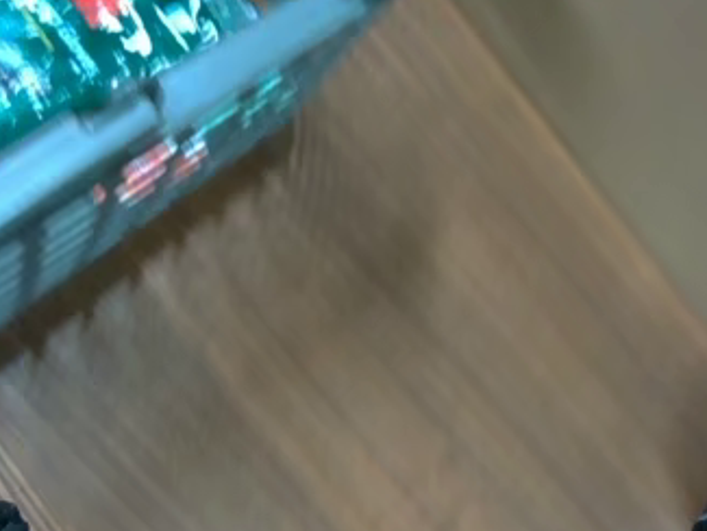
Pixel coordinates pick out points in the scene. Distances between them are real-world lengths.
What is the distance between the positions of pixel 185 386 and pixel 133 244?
0.100m

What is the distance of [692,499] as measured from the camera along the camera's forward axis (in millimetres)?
574

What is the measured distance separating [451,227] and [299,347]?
0.167 meters

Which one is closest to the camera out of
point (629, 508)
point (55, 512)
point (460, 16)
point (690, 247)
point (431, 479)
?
point (55, 512)

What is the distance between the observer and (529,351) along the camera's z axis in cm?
56.1

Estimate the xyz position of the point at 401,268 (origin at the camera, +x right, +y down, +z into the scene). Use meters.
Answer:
(0.037, 0.003, 0.542)

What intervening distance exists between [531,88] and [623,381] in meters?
0.272

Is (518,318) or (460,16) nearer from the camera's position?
(518,318)

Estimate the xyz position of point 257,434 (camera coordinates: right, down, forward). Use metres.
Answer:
(-0.062, 0.110, 0.460)

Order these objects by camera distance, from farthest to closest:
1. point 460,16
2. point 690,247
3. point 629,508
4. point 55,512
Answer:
point 460,16 > point 690,247 > point 629,508 > point 55,512

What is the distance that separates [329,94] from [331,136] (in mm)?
37

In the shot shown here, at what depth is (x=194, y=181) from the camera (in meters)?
0.475

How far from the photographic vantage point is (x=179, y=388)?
0.451 metres

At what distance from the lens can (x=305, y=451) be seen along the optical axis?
1.536 feet

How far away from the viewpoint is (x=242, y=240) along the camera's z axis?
502 millimetres

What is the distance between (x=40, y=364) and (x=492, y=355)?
32.1 cm

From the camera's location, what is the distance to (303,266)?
0.512 m

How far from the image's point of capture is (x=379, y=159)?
56.7 centimetres

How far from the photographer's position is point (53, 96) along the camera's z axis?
16.81 inches

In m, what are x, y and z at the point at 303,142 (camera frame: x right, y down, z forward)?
(-0.038, -0.094, 0.547)

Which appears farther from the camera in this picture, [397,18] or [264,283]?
[397,18]

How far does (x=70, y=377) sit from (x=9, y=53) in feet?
0.641

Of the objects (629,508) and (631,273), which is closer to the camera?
(629,508)
